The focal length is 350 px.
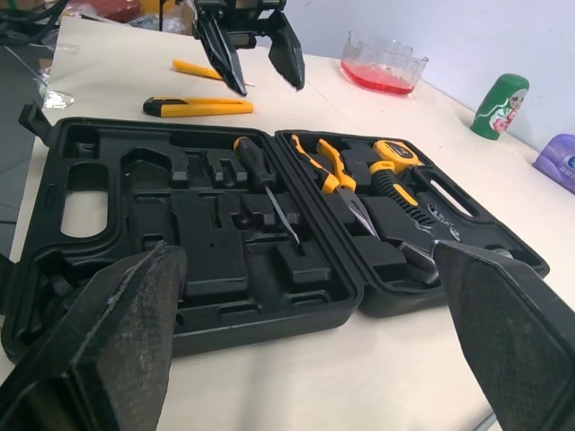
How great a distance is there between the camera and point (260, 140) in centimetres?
36.5

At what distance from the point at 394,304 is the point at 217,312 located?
0.115 meters

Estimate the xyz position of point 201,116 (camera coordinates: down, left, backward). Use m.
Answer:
(-0.125, 0.108, -0.440)

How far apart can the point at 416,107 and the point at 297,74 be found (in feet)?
1.562

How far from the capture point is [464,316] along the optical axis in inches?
3.32

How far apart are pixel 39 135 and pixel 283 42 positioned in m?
0.208

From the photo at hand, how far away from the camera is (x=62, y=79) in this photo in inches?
16.74

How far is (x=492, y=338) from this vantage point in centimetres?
7.3

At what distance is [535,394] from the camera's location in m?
0.061

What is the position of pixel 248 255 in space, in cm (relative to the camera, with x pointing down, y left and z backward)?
(2.7, 2.8, -24.9)

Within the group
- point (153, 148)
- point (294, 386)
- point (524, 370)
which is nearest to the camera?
point (524, 370)

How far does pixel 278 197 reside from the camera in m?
0.299

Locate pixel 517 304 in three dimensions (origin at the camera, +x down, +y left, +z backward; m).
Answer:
(0.016, -0.043, -0.065)

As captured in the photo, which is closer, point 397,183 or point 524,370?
point 524,370

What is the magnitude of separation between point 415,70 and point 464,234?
517 millimetres

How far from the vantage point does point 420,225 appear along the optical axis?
0.308 metres

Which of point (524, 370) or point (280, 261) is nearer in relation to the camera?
point (524, 370)

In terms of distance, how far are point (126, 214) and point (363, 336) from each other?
0.181 metres

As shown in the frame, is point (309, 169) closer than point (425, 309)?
No

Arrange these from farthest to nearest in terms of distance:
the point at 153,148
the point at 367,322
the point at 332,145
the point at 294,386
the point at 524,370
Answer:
the point at 332,145 → the point at 153,148 → the point at 367,322 → the point at 294,386 → the point at 524,370

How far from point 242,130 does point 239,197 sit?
0.097 meters

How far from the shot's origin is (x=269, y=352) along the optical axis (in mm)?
208

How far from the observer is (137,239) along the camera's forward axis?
0.786ft
